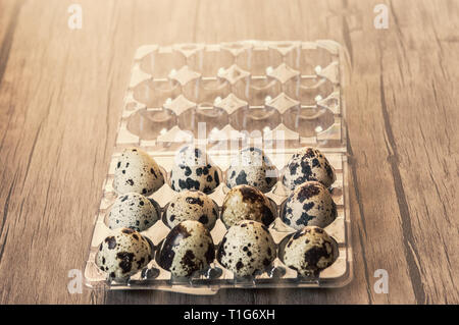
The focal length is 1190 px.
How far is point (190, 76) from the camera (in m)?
0.666
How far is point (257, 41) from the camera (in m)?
0.690
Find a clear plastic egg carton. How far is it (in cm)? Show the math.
Position in the image: (230, 124)
Opposite edges: (138, 287), (297, 43)
Apparent size = sqrt((297 - 138)**2 + (287 - 43)**2) = 291 px
Real size ~ 15.9 cm
Distance from the camera = focal length * real size / apparent size = 1190 * 15.9 / 291 = 65.0 cm
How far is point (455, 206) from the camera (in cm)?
57.8
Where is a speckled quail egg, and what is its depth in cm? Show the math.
Position in the image: (309, 251)
Opposite edges: (281, 258), (337, 244)
Apparent size = sqrt((337 - 281)**2 + (258 - 244)**2) = 58 px
Real size ~ 2.6 cm
Distance from the camera = focal length * real size / apparent size = 1190 * 2.6 / 58 = 53.3 cm
